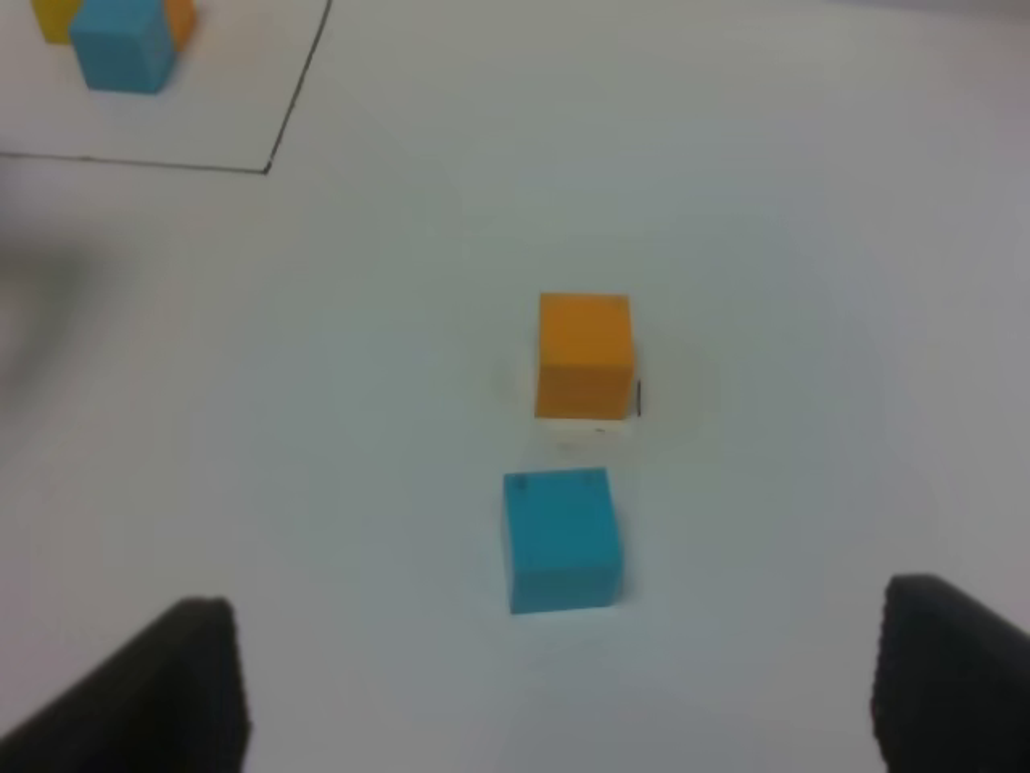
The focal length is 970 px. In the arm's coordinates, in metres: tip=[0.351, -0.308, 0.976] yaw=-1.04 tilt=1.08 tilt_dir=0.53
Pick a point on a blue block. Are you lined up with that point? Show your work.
Blue block: pixel (559, 538)
Going straight down, the gripper lands: below the picture
Offset right in the picture ≈ 0.014 m
Offset up in the picture ≈ 0.132 m
Picture right, in the arm's axes = (cos(yaw), sin(yaw)) = (cos(-1.04), sin(-1.04)) = (0.506, -0.862)
Picture up, in the arm's axes = (-sin(yaw), cos(yaw)) = (0.862, 0.506)
Move = offset right × picture right + offset up × picture up = 0.014 × (0.506, -0.862) + 0.132 × (0.862, 0.506) = (0.121, 0.055) m
New position = tip + move = (0.351, -0.308) + (0.121, 0.055) = (0.472, -0.253) m
Length of the move = √(0.121² + 0.055²) = 0.133 m
Lined up (within 0.02 m)? 0.133 ≥ 0.02, so no
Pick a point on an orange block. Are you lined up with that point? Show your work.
Orange block: pixel (583, 353)
Going straight down, the gripper lands: below the picture
Offset right in the picture ≈ 0.027 m
Offset up in the picture ≈ 0.220 m
Picture right, in the arm's axes = (cos(yaw), sin(yaw)) = (cos(-1.04), sin(-1.04)) = (0.506, -0.862)
Picture up, in the arm's axes = (-sin(yaw), cos(yaw)) = (0.862, 0.506)
Move = offset right × picture right + offset up × picture up = 0.027 × (0.506, -0.862) + 0.220 × (0.862, 0.506) = (0.203, 0.088) m
New position = tip + move = (0.351, -0.308) + (0.203, 0.088) = (0.554, -0.220) m
Length of the move = √(0.203² + 0.088²) = 0.221 m
Lined up (within 0.02 m)? 0.221 ≥ 0.02, so no
